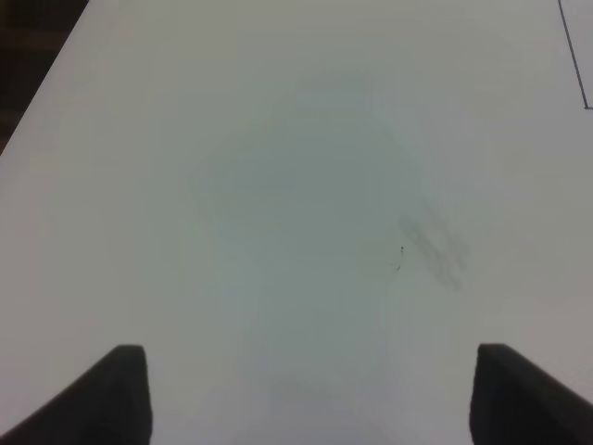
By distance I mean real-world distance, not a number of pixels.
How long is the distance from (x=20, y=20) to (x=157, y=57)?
135 mm

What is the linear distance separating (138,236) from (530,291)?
275 millimetres

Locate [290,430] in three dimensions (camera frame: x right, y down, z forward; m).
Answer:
(-0.007, 0.121, 0.334)

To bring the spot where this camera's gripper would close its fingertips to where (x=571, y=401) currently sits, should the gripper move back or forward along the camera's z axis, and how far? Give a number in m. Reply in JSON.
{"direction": "back", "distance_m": 0.029}

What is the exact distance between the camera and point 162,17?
52.5 centimetres

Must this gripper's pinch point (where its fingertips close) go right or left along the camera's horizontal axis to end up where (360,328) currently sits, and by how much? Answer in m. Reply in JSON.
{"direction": "right", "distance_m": 0.036}

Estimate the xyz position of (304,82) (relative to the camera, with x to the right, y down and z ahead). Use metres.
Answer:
(0.002, -0.125, 0.487)

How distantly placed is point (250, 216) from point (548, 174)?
23.6 cm

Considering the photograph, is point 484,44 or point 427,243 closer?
point 427,243

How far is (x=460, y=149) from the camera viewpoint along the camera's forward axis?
0.454m

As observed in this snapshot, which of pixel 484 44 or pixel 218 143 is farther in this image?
pixel 484 44

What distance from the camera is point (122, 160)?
1.425 feet

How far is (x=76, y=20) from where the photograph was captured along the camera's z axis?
0.517m

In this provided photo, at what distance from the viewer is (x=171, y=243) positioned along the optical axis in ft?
1.304

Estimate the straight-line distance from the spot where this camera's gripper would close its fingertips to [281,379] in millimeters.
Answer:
236

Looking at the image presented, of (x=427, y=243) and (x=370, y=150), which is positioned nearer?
(x=427, y=243)

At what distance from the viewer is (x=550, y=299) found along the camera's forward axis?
0.387 metres

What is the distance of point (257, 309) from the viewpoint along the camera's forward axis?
1.227 ft

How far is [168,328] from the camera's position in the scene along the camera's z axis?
364 mm

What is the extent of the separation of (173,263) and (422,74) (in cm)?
27.4

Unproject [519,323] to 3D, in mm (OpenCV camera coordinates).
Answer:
(145, 64, 376)

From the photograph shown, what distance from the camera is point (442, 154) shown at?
1.479 ft

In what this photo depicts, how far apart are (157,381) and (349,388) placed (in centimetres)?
26.0

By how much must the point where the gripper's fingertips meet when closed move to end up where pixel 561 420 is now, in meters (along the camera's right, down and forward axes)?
(0.038, 0.001, -0.033)

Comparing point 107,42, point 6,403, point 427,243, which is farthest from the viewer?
point 107,42

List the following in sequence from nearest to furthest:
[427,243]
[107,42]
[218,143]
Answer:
[427,243] → [218,143] → [107,42]

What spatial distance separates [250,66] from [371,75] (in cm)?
10.6
